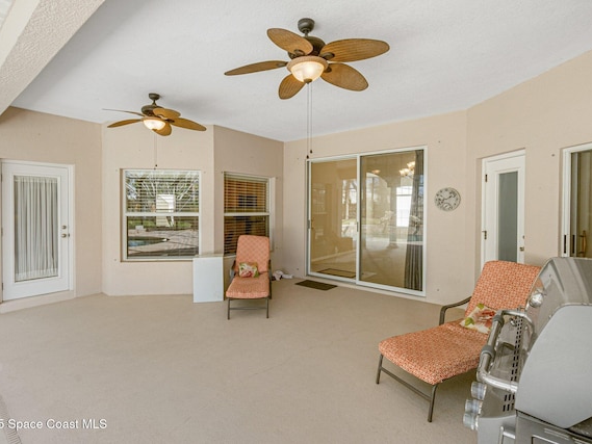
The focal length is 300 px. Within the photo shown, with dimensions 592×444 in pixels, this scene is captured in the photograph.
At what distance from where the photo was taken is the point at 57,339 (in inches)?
122

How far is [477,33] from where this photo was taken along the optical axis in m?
2.31

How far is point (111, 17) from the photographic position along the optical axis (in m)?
2.12

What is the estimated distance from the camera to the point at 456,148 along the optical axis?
4.09m

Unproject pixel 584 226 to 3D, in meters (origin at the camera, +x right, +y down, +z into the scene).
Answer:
(2.62, 0.04, 2.69)

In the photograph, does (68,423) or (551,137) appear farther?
(551,137)

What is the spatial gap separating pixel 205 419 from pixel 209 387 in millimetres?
354

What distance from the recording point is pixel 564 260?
1408 mm

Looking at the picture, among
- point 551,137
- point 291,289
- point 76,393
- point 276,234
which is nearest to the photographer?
point 76,393

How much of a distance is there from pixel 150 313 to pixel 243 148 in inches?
120

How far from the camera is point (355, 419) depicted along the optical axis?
1.95 m

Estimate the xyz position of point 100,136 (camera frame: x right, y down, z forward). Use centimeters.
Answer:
(-308, -134, 471)

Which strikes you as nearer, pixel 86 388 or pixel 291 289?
pixel 86 388

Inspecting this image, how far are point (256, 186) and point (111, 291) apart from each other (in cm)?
296

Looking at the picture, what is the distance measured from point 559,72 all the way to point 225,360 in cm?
408

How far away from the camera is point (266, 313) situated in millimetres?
3777

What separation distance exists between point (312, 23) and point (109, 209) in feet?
13.6

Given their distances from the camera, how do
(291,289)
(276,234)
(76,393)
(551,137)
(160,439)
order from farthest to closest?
1. (276,234)
2. (291,289)
3. (551,137)
4. (76,393)
5. (160,439)

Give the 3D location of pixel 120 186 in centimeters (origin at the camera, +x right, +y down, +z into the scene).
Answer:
(-274, -55, 466)

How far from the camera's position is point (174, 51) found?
101 inches

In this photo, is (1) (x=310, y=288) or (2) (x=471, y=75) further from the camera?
(1) (x=310, y=288)

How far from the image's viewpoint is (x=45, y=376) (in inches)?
95.1

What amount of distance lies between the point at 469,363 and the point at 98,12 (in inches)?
138
